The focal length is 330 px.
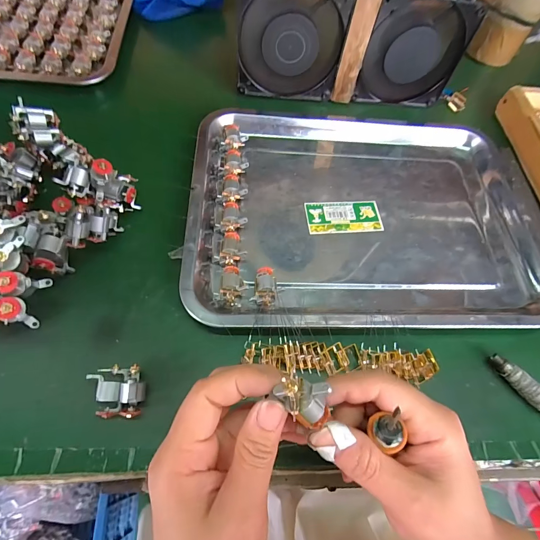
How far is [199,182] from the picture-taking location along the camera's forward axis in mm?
335

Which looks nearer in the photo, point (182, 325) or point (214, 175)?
point (182, 325)

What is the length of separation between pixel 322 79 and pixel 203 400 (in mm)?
400

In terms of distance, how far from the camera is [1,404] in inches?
9.60

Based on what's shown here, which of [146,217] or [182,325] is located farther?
[146,217]

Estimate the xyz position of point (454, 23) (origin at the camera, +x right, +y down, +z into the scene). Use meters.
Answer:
(0.214, -0.286, 0.380)

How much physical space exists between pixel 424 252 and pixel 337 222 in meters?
0.09

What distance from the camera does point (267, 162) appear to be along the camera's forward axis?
1.236 feet

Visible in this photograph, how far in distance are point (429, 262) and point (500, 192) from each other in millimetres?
139

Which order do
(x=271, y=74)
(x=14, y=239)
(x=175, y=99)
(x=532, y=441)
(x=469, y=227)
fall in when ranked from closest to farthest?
1. (x=14, y=239)
2. (x=532, y=441)
3. (x=469, y=227)
4. (x=271, y=74)
5. (x=175, y=99)

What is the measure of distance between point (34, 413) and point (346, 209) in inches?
12.61

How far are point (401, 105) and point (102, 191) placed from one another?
0.39m

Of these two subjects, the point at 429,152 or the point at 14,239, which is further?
the point at 429,152

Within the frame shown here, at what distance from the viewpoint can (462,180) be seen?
0.39 m

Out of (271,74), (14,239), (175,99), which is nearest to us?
(14,239)

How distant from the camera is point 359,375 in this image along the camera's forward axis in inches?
6.90

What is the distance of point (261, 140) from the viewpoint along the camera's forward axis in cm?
39.6

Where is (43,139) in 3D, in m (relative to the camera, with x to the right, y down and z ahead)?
(-0.202, -0.117, 0.307)

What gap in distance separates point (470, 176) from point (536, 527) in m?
0.92

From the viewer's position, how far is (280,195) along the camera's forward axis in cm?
35.4

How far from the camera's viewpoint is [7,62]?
402 millimetres

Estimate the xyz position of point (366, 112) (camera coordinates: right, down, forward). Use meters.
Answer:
(0.134, -0.217, 0.455)

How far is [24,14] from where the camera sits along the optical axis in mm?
447
